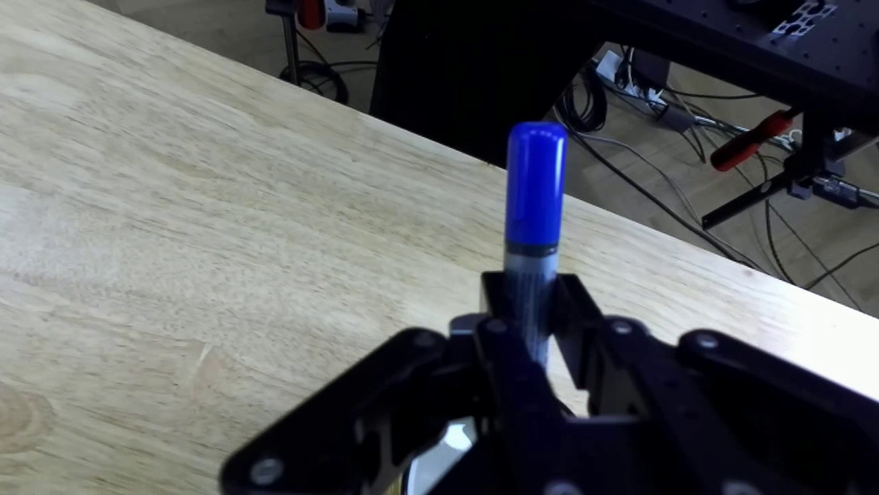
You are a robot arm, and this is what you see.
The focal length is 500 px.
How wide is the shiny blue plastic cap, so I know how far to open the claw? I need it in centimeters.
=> 1.7 centimeters
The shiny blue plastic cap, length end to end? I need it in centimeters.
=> 3.8 centimeters
